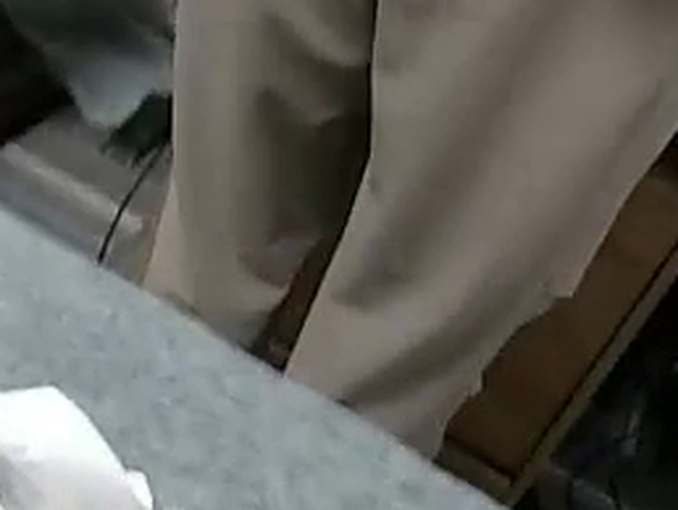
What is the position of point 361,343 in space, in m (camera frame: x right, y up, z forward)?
(0.016, -0.061, 0.834)

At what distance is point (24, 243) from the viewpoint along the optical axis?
649mm

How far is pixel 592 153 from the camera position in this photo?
70.7cm

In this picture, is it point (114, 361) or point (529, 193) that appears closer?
point (114, 361)

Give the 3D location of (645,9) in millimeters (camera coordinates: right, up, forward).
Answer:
(160, 128, 657)

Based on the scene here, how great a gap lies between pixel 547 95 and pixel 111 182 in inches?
46.53

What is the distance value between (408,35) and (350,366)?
246 mm

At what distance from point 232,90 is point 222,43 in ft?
0.10

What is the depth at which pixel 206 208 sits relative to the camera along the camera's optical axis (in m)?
0.89

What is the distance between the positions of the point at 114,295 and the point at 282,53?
0.24m

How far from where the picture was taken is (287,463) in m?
0.56

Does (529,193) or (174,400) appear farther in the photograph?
(529,193)

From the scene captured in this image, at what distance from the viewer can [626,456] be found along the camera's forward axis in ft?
4.88

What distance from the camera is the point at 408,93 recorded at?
72.8cm

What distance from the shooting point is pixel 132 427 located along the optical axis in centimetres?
55.6

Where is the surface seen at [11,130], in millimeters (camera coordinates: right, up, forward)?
(-503, 192, 1825)

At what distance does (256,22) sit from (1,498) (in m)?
0.44

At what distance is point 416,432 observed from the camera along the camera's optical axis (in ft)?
2.87

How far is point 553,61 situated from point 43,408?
0.37 metres

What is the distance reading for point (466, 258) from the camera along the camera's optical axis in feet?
2.51
